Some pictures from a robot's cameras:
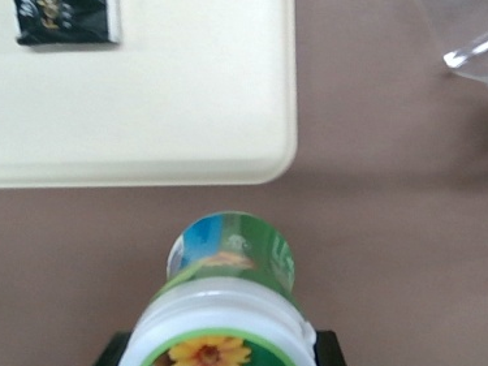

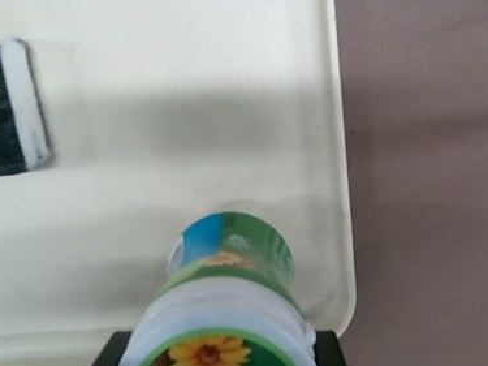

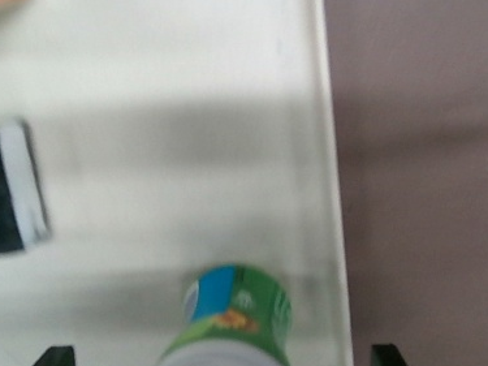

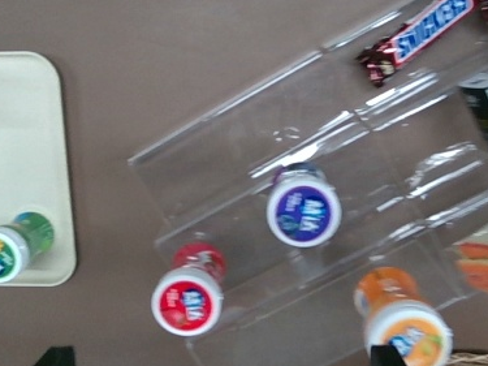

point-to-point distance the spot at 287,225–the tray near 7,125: 14.0 inches
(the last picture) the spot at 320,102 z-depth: 21.0 inches
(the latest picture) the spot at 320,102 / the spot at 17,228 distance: 13.6 inches
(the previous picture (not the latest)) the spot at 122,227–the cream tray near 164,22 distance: 3.7 inches
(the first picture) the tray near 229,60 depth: 15.1 inches
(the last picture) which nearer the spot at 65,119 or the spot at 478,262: The spot at 478,262
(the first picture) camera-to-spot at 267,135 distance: 15.5 inches
